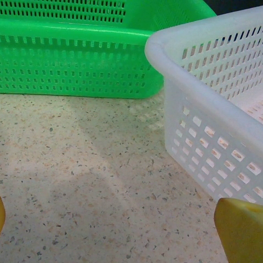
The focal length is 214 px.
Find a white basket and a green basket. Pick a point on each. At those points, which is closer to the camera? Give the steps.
White basket: at (204, 137), depth ~ 14.3 cm
Green basket: at (40, 61), depth ~ 19.7 cm
Depths: 14.3 < 19.7
Closer: white basket
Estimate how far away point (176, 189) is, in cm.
18.7
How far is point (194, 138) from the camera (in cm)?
15.5
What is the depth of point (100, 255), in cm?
14.8
